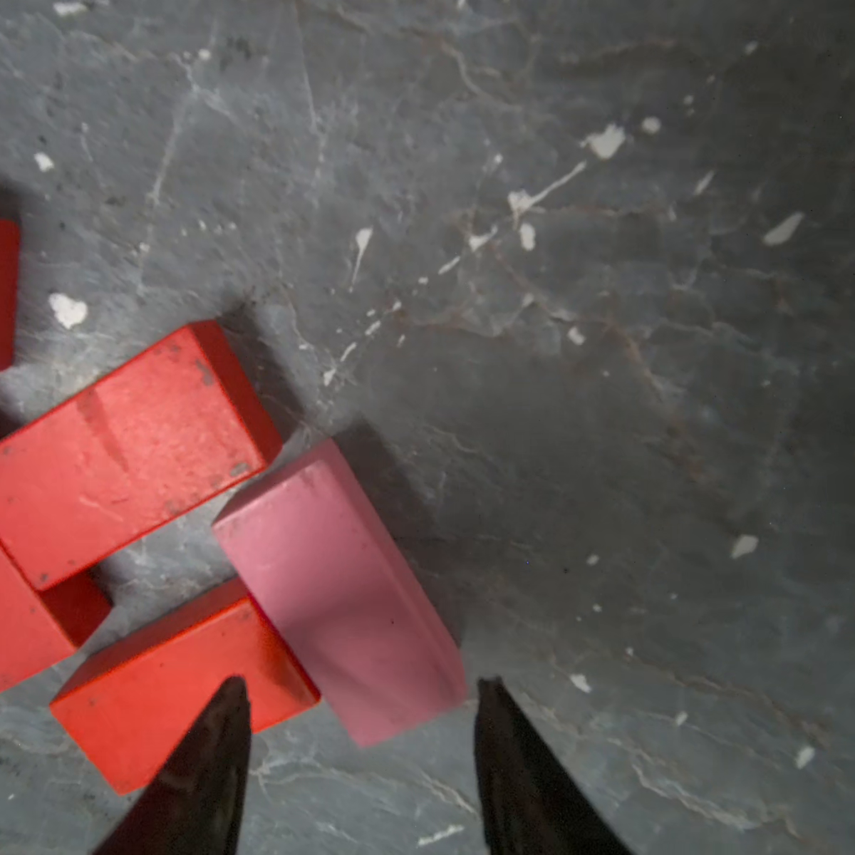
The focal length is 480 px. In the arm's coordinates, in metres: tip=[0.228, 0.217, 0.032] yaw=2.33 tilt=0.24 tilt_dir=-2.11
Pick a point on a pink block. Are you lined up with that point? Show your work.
Pink block: pixel (338, 584)
Where the gripper would land: (373, 672)
Offset right in the picture ≈ -0.008 m
Offset up in the picture ≈ 0.020 m
Picture right, in the arm's axes = (cos(yaw), sin(yaw)) = (cos(2.33), sin(2.33)) = (-0.688, 0.725)
Picture up, in the arm's axes = (-sin(yaw), cos(yaw)) = (-0.725, -0.688)
Move = offset right * picture right + offset up * picture up = -0.008 * (-0.688, 0.725) + 0.020 * (-0.725, -0.688) = (-0.009, -0.020) m
New position = tip + move = (0.228, 0.217) + (-0.009, -0.020) = (0.219, 0.197) m
Distance to move = sqrt((-0.009)^2 + (-0.020)^2) = 0.022 m
Lined up (within 0.02 m)? 0.022 >= 0.02, so no
